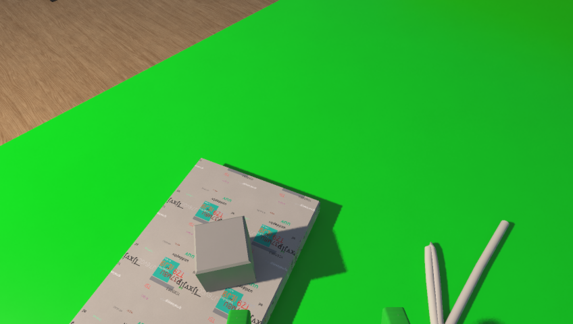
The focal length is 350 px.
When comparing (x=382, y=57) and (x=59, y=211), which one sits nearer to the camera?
(x=59, y=211)

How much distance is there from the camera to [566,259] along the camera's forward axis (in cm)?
26.8

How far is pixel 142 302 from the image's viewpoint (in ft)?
0.799

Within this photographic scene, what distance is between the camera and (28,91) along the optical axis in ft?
4.601

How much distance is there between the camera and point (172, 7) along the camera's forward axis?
1.791 meters

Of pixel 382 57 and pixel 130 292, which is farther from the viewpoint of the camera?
pixel 382 57

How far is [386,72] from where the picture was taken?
1.376ft

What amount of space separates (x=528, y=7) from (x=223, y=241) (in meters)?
0.545

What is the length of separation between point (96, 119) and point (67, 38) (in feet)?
5.227

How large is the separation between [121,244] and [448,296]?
258 millimetres

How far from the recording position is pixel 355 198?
1.015 ft

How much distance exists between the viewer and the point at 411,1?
52.3 cm

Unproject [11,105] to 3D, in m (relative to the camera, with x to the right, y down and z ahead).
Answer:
(-1.063, -0.218, 1.351)

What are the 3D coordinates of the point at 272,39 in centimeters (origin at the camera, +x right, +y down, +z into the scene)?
(-1.9, -16.6, 47.3)

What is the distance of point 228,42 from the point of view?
0.473 metres

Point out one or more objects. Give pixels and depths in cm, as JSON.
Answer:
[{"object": "cube", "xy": [223, 254], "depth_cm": 22.6}, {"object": "book", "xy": [168, 253], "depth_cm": 26.6}]

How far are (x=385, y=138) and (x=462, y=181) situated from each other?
0.082 metres

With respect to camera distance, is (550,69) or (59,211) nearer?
(59,211)
